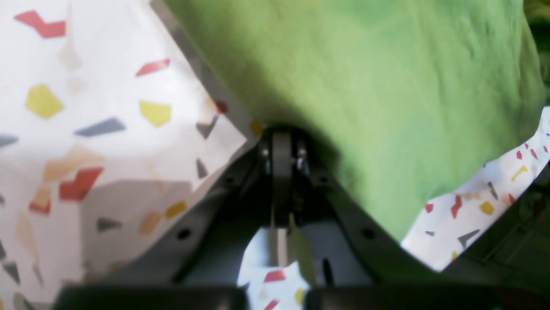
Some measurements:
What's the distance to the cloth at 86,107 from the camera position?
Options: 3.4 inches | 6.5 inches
3.4 inches
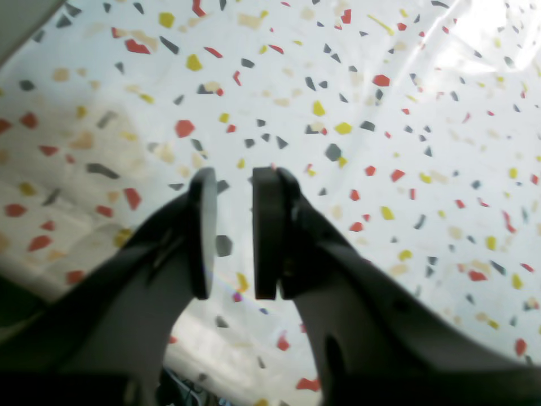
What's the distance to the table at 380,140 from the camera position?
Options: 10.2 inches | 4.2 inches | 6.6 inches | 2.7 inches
10.2 inches
